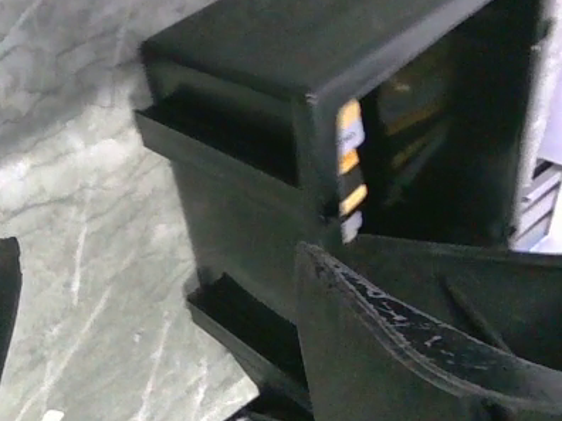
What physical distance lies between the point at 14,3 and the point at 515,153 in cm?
18.2

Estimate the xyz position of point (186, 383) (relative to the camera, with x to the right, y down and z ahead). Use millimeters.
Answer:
(-43, 79, 279)

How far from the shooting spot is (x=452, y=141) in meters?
0.254

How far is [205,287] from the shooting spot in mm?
255

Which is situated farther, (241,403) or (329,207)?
(241,403)

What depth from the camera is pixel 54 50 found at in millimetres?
164

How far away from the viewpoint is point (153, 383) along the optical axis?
26.1 cm

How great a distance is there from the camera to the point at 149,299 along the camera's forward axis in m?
0.237

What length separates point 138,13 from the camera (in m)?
0.181

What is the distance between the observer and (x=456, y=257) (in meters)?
0.211

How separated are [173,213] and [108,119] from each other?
2.04 inches

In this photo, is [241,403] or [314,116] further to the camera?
[241,403]

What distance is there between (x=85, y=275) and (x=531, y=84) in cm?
16.6

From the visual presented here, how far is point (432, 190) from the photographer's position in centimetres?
27.5

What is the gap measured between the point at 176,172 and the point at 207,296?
0.201 feet

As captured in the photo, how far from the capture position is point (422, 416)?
77mm

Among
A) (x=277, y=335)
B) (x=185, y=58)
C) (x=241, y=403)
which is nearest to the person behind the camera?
(x=185, y=58)

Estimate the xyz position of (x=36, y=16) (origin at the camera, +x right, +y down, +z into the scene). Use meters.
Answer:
(-0.066, -0.053, 0.156)

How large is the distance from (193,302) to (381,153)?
0.342 ft

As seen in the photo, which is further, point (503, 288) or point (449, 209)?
point (449, 209)

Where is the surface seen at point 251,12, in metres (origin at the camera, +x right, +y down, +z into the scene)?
(-0.009, -0.061, 0.188)

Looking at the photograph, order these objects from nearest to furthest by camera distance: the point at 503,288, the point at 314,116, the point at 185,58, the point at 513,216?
the point at 314,116 → the point at 185,58 → the point at 503,288 → the point at 513,216

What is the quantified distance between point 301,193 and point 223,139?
31 millimetres
